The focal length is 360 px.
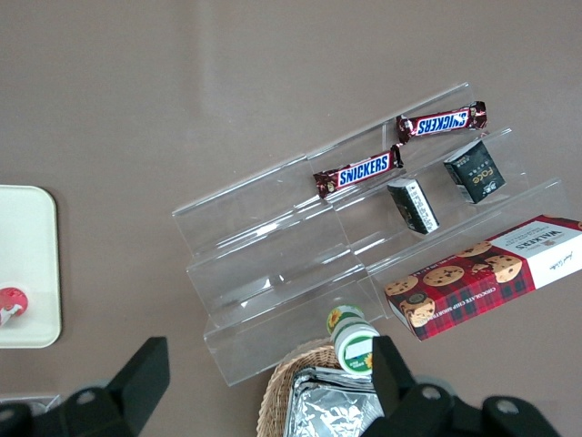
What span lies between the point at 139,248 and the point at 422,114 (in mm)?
493

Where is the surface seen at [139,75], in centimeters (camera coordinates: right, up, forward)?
(-23.5, 21.1, 54.4)

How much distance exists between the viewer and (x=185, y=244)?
0.578 meters

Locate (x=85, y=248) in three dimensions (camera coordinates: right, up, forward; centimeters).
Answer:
(-33.2, -5.2, 56.9)

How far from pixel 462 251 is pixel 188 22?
0.533 metres

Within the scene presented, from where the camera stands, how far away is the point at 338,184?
0.519 metres

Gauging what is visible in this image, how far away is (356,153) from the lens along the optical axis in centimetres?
57.5

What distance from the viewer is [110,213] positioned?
1.851 ft

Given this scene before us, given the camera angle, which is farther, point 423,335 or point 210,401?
point 210,401

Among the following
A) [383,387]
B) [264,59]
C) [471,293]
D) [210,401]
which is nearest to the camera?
[383,387]

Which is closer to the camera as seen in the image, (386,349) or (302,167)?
(386,349)

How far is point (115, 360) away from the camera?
0.591 m

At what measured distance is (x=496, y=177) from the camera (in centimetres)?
49.1

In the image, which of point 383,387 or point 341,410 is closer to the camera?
point 383,387

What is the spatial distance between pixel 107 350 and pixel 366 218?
18.65 inches

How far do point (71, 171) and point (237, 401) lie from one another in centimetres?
45.6

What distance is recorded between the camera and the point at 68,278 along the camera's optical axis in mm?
572

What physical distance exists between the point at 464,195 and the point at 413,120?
0.436 feet

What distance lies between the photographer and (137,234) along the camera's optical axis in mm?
571

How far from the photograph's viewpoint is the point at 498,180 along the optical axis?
1.624ft

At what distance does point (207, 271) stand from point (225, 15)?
0.391 meters

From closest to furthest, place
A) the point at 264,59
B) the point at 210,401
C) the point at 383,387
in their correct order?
1. the point at 383,387
2. the point at 264,59
3. the point at 210,401

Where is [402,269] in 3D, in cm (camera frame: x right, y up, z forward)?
(17.0, -8.5, 57.9)
